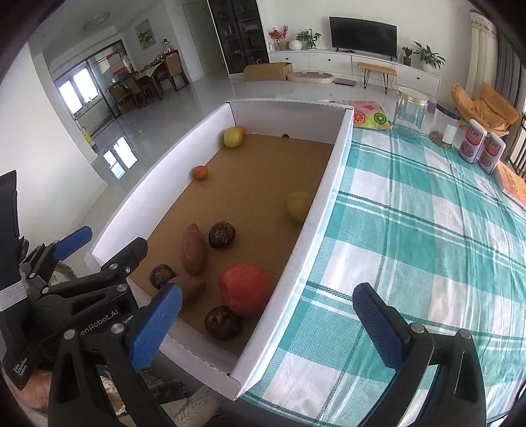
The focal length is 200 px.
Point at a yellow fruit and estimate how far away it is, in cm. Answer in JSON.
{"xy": [298, 205], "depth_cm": 28.4}
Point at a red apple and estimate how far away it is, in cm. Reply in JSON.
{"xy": [245, 289], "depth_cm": 21.2}
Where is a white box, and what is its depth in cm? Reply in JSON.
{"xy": [316, 210], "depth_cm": 20.8}
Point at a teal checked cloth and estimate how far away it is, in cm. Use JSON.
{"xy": [427, 230], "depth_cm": 26.8}
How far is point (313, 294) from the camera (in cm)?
25.6
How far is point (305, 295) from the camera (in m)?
0.257
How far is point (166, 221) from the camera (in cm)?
36.4
